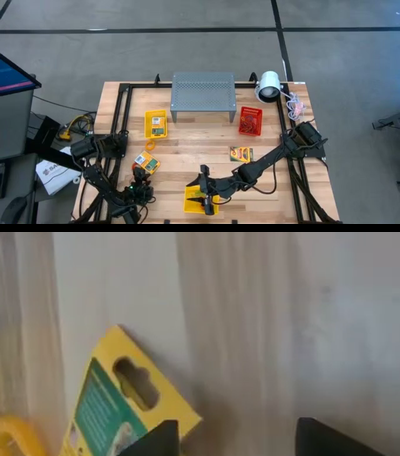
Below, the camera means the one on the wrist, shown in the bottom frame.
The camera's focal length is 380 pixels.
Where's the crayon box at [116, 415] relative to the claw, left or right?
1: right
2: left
2
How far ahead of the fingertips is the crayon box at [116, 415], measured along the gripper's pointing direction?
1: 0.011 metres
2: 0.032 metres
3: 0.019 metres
2
